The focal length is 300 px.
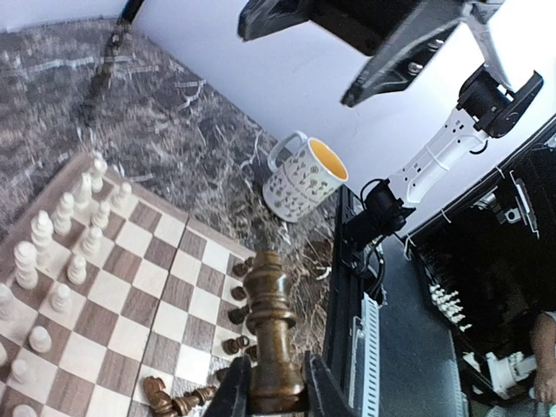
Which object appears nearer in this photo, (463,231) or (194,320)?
(194,320)

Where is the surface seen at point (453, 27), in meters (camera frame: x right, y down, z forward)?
(0.088, -0.088, 0.106)

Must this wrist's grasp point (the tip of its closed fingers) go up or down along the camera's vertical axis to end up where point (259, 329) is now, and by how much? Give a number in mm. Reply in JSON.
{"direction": "up", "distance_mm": 19}

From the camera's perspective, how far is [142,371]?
0.628ft

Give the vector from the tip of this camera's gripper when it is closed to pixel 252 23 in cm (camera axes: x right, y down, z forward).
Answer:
(-1.1, -13.9, 2.6)

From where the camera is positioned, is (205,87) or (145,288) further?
(205,87)

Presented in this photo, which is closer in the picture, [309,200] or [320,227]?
[309,200]

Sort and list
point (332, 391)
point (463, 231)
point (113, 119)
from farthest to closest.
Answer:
1. point (463, 231)
2. point (113, 119)
3. point (332, 391)

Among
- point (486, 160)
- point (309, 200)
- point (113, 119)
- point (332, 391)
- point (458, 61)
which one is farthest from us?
point (486, 160)

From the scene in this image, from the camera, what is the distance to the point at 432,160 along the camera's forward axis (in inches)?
17.03

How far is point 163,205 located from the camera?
0.31m

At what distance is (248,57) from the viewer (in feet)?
2.14

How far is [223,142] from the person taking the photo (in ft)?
1.70

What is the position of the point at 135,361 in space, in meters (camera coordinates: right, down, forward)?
(-0.104, 0.117, 0.193)

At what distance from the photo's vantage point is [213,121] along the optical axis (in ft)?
1.77

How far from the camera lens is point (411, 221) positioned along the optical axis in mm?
801

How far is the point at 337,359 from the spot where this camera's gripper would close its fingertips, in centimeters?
33.0

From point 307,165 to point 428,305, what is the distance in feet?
1.74

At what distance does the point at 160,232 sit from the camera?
0.935 feet

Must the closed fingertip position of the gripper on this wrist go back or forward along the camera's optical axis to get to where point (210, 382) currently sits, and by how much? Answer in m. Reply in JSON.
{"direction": "forward", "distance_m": 0.130}

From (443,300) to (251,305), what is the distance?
2.677 feet

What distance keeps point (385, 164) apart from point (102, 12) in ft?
2.67

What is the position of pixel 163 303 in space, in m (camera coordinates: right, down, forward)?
(-0.094, 0.082, 0.242)

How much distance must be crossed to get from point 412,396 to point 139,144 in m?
0.60

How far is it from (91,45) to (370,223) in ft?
2.08

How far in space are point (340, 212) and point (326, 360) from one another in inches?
14.21

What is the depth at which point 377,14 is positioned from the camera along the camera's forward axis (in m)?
0.14
